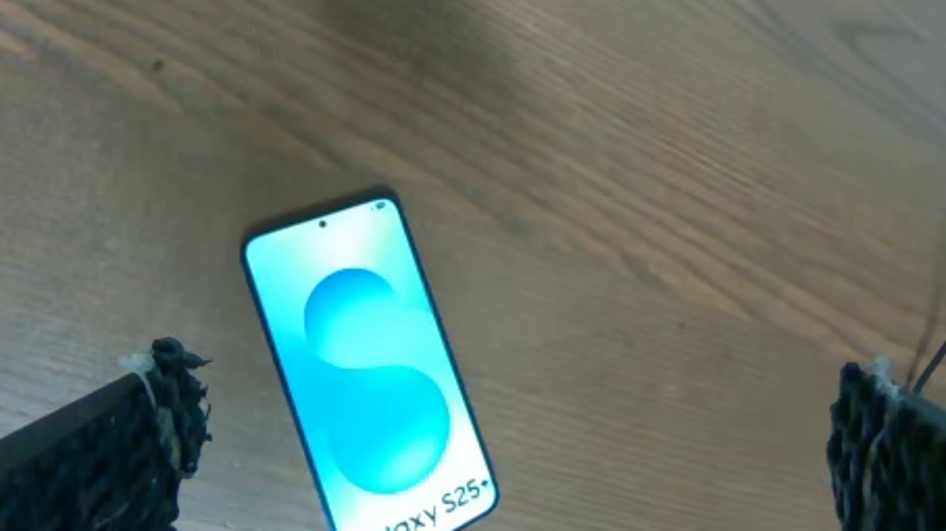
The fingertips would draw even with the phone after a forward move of 16.3 cm.
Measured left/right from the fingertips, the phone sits 7.0 cm left.
